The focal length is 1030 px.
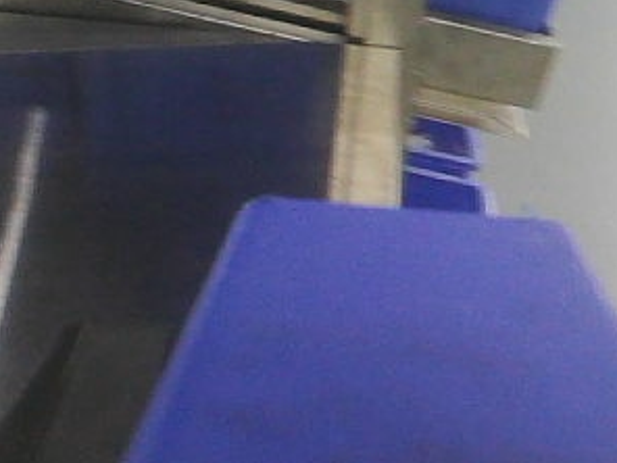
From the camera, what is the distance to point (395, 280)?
3.85 inches

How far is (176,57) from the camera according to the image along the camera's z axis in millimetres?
814

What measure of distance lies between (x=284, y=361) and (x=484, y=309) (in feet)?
0.065

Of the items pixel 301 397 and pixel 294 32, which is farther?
pixel 294 32

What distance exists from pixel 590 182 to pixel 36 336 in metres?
1.756

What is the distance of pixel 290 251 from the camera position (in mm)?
103

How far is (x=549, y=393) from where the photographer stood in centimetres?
8.0

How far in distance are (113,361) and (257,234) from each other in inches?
0.72

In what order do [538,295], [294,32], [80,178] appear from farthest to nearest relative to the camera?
[294,32] → [80,178] → [538,295]

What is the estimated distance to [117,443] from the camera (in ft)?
0.308

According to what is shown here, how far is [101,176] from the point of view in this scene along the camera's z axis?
653mm

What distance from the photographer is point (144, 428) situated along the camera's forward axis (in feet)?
0.250

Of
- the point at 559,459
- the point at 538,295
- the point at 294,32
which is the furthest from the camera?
the point at 294,32

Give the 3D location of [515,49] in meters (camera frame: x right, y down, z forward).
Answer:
(0.182, -0.159, 0.885)

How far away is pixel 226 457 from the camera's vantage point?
72mm

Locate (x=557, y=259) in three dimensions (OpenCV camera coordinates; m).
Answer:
(0.025, 0.003, 0.104)

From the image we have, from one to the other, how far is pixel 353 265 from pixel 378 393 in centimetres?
2.2

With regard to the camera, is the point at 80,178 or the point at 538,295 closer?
the point at 538,295

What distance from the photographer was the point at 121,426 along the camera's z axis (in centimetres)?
9.6

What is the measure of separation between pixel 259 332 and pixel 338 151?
0.616 meters

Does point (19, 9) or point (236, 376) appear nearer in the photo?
point (236, 376)

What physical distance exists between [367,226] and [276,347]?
2.6 centimetres

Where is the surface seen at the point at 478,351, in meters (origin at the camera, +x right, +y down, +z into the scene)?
(0.014, 0.010, 0.086)
